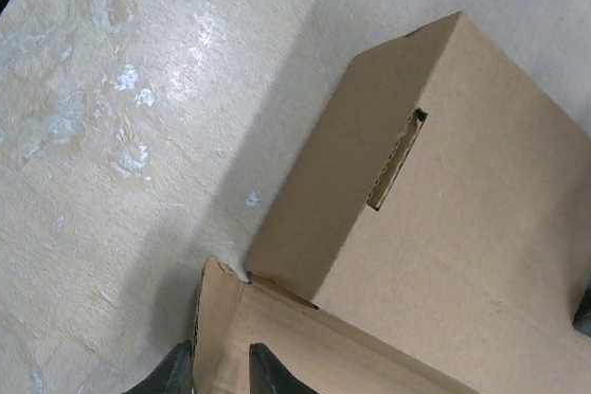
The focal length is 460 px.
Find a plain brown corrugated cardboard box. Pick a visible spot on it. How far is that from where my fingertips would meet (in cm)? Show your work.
Where the fingertips would meet: pixel (221, 340), depth ≈ 14.8 cm
Plain brown corrugated cardboard box: pixel (454, 265), depth ≈ 13.6 cm
Forward = object depth - fingertip depth = 13.6 - 14.8 = -1.2 cm
Right of the fingertips ≈ 7.0 cm
Down from the fingertips ≈ -2.4 cm
Distance = √(forward² + right² + down²) = √((-1.2)² + 7.0² + (-2.4)²) = 7.5 cm
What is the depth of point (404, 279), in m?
0.130
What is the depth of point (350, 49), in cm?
17.1
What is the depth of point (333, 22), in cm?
16.7
